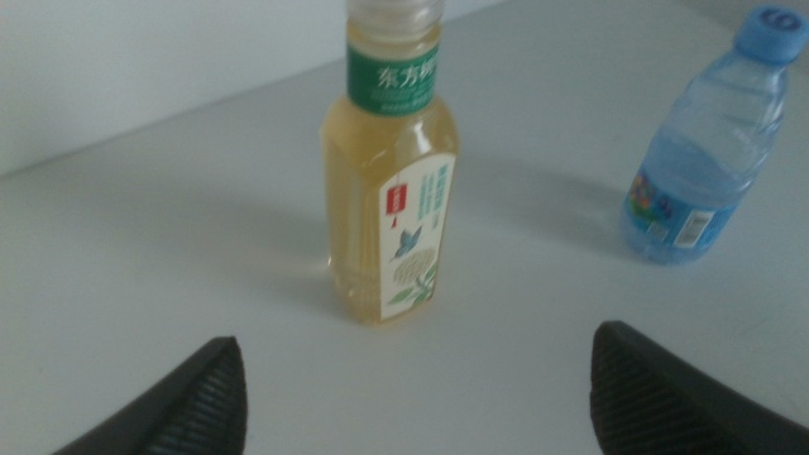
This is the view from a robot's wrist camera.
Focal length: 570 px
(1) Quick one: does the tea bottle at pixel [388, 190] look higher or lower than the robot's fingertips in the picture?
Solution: Higher
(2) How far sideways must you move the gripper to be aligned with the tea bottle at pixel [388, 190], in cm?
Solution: Left 1.2cm
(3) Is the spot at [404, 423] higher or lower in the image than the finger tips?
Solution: Lower
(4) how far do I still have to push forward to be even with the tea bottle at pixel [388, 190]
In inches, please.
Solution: 6.2in
